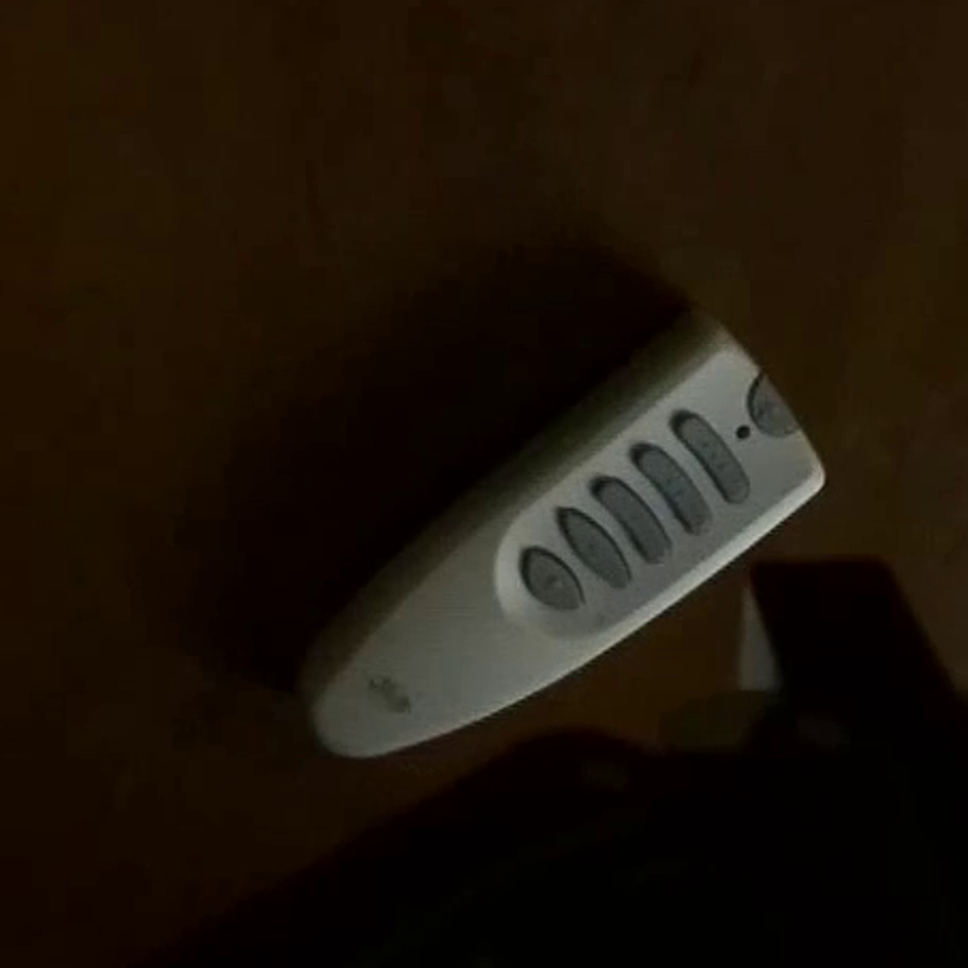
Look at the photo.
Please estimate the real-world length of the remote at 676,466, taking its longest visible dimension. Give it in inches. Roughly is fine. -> 5 in
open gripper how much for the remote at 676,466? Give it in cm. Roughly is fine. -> 5 cm
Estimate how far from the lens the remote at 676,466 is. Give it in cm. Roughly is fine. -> 35 cm
